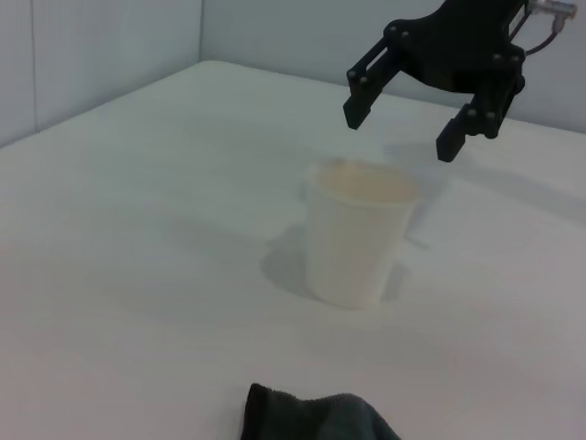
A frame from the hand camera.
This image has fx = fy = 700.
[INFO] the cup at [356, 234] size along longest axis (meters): 0.099
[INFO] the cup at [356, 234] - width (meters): 0.065
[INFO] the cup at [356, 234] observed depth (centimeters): 43.6
